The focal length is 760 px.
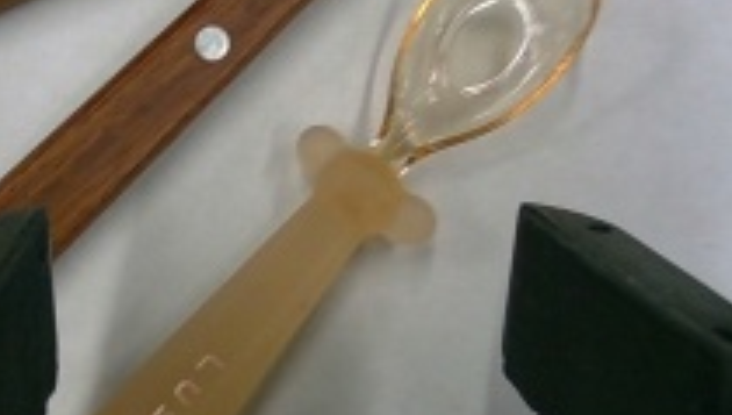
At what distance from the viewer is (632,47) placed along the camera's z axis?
15.6cm

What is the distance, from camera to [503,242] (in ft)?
0.47

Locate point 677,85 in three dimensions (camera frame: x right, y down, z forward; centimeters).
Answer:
(5.8, -2.3, 15.6)

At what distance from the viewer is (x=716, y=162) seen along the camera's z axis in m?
0.15

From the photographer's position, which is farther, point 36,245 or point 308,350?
point 308,350

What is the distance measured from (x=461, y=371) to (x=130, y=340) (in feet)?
0.19

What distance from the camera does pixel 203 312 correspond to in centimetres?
12.0

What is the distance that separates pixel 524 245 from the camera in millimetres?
100

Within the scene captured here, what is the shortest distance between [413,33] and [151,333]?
0.07m

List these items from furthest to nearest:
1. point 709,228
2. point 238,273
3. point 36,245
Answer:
point 709,228 → point 238,273 → point 36,245

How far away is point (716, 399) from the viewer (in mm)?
73

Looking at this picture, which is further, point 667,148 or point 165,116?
point 667,148

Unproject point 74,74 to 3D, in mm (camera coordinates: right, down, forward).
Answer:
(-54, -25, 134)

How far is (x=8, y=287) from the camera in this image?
7.4cm

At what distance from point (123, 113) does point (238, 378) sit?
4.8 cm

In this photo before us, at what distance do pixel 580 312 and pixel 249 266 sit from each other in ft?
0.18

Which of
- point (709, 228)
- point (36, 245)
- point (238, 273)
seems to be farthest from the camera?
point (709, 228)

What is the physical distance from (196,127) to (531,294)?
0.224ft

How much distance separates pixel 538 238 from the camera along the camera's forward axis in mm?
96

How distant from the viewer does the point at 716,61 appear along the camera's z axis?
0.16m

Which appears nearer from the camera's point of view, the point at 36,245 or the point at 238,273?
the point at 36,245

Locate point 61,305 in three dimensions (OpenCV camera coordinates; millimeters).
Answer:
(-53, 17, 125)

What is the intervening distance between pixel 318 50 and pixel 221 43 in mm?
22
